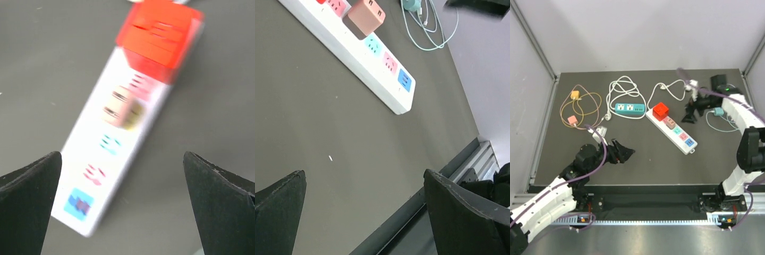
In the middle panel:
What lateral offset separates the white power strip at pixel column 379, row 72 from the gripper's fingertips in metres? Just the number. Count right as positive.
0.022
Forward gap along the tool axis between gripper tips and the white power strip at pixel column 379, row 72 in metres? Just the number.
0.242
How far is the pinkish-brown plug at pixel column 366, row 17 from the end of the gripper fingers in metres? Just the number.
0.255
